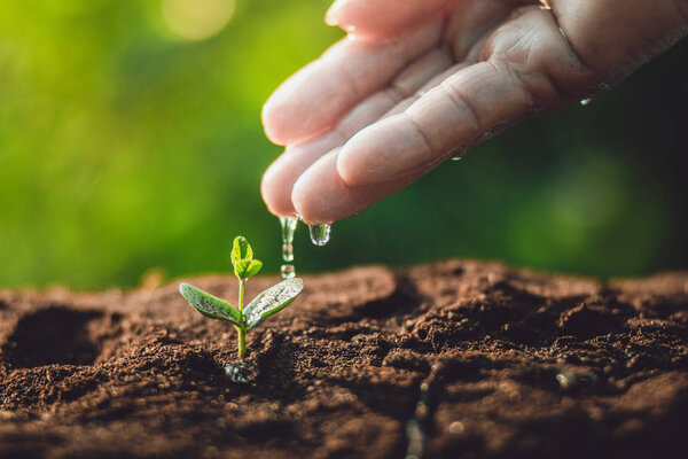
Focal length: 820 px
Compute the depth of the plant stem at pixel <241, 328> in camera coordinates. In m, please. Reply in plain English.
Maybe 0.226 meters.
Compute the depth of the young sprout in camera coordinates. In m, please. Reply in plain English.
Maybe 0.231 meters.
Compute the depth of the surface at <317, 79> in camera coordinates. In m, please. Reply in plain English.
Maybe 0.277 meters.
